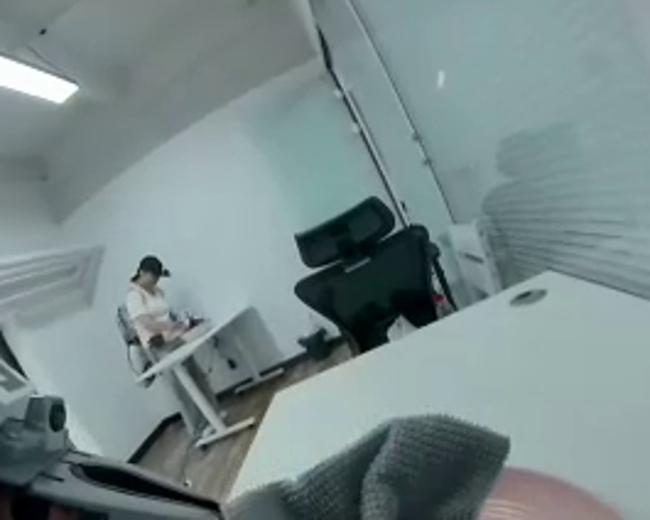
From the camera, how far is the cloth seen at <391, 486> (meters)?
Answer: 0.095
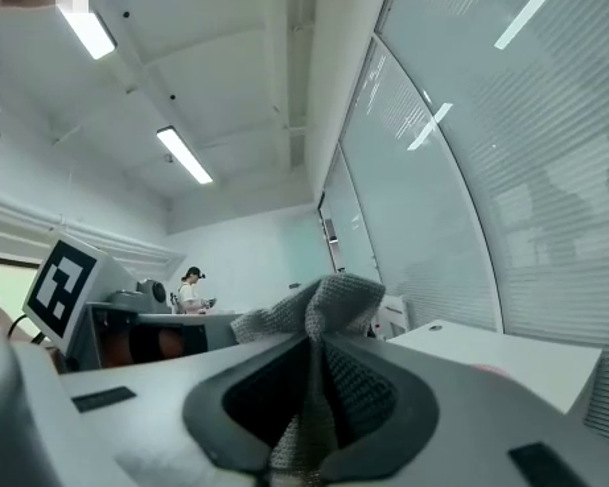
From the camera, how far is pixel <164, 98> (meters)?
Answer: 1.748
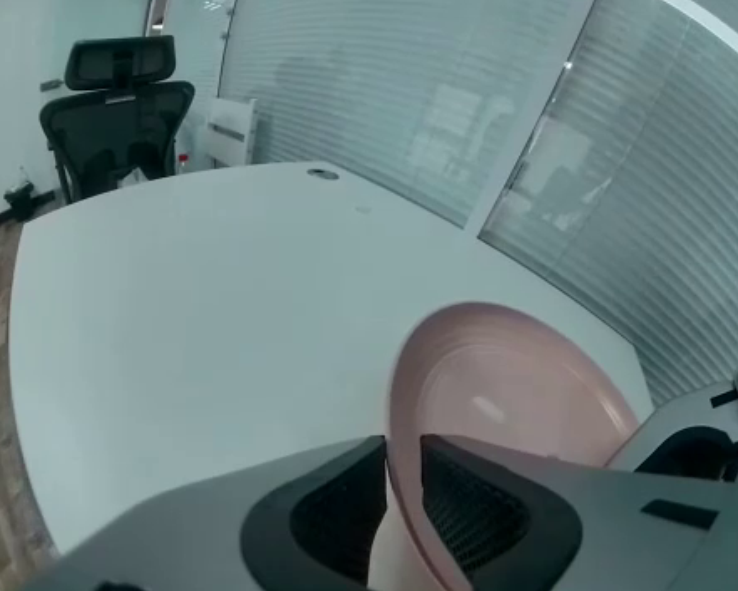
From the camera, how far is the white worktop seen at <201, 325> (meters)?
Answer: 0.167
